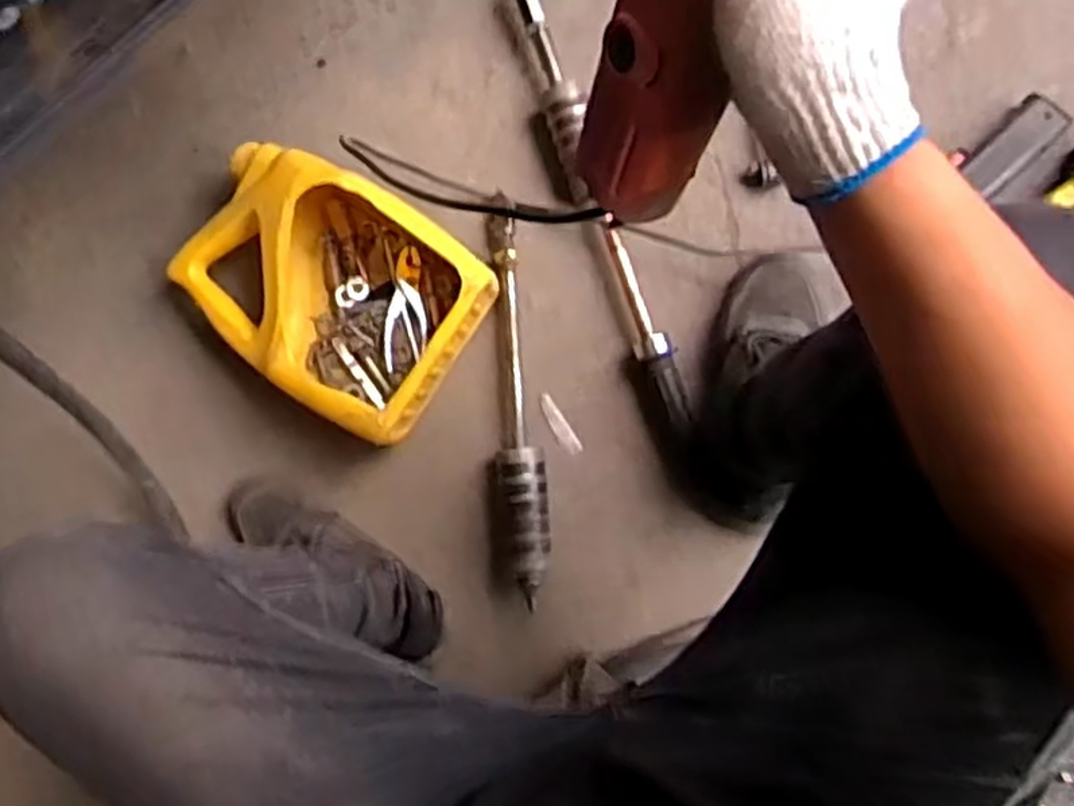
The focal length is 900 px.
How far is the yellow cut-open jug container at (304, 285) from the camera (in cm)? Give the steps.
Edges: (230, 158), (482, 323)
True size ≈ 30.2 cm
Size in the image = √((482 - 230)² + (323 - 158)²) = 301 px
Depth = focal length × true size / size in the image = 900 × 30.2 / 301 = 90.3 cm
